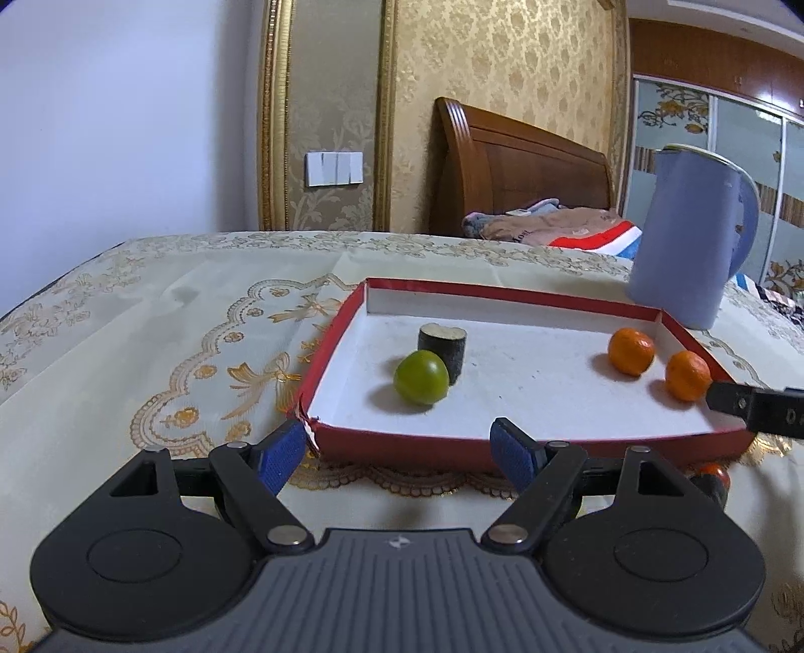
<question>Measured horizontally, which is nearer the right border of the photo: the green fruit at (420, 377) or the tall blue kettle?</question>
<answer>the tall blue kettle</answer>
<question>Suppose a pointer is wrongly resting on the green fruit at (420, 377) instead of the tall blue kettle. To fix it, should it slide right or left in the picture?</question>
<answer>right</answer>
